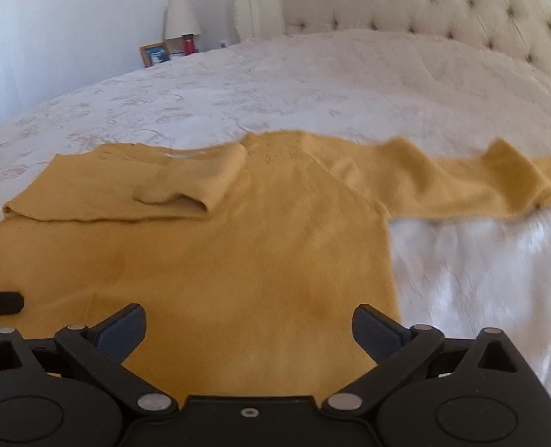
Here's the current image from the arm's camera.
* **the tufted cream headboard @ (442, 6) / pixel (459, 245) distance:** 42.4 inches
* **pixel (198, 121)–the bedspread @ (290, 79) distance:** 12.6 inches
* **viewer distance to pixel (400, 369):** 2.6 inches
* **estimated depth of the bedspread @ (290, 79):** 26.6 inches
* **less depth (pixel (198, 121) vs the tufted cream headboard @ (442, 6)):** pixel (198, 121)
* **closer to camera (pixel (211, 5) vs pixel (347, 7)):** pixel (347, 7)
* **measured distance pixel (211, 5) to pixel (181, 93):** 46.0 inches
